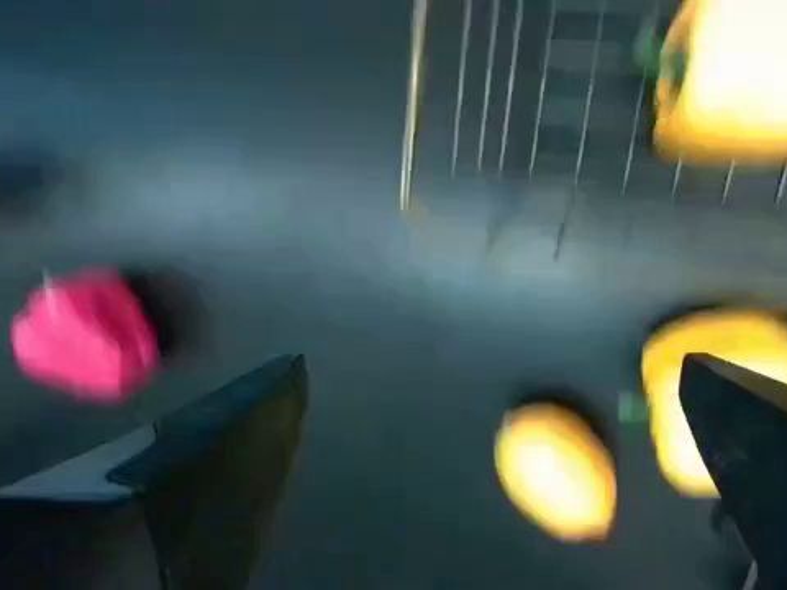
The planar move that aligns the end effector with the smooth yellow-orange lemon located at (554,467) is 4.3 cm right and 13.9 cm down.
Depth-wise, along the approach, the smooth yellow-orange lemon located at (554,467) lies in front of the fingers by 14.7 cm.
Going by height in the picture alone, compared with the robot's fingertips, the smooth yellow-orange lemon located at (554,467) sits lower.
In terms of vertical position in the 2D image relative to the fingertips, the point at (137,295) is further up.
